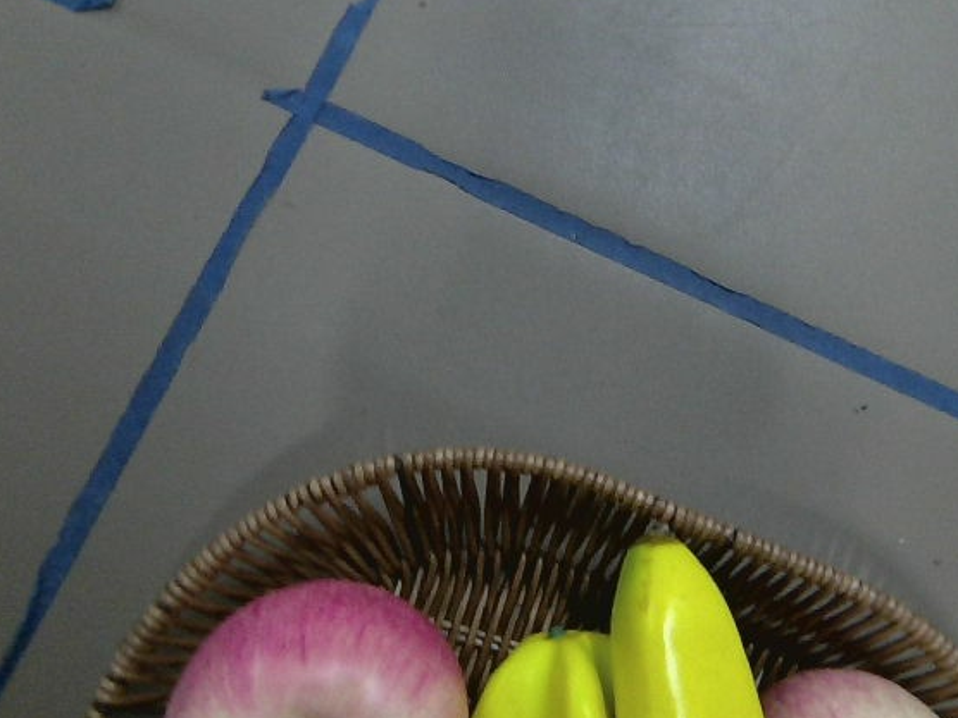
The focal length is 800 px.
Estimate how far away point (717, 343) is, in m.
0.30
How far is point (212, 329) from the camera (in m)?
0.29
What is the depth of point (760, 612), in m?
0.27
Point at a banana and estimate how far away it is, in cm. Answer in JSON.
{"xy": [683, 679], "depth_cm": 19.6}
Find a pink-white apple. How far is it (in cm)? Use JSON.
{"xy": [323, 668], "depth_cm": 20.6}
